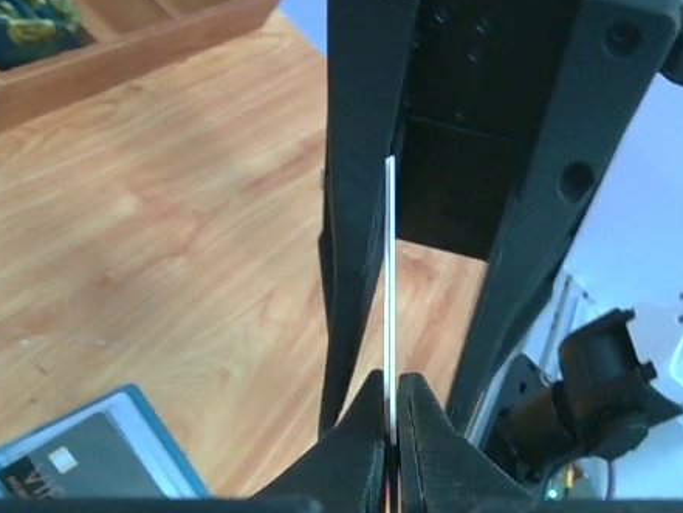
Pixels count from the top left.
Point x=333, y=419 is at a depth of 18.3 cm.
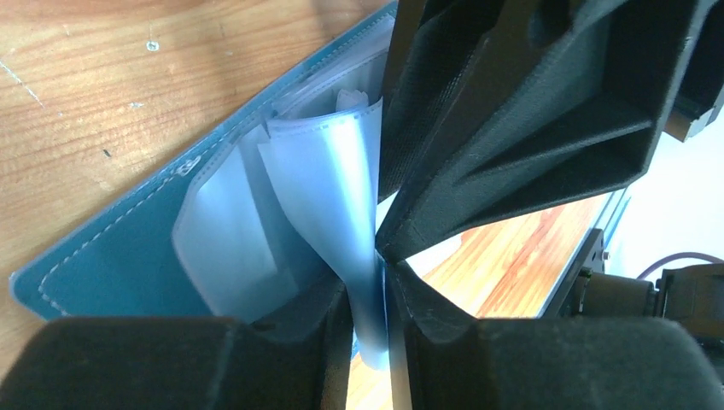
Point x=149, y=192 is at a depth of 9.7 cm.
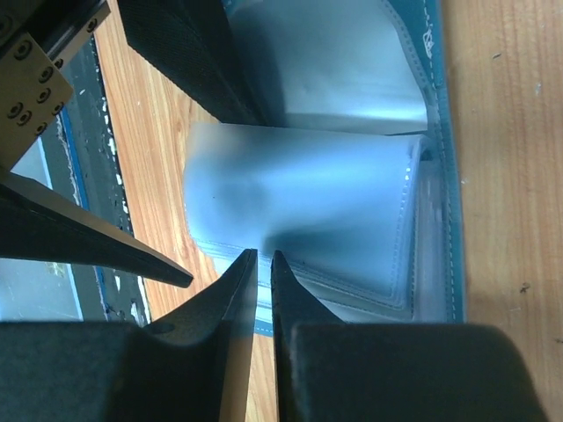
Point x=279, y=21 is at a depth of 13.4 cm.
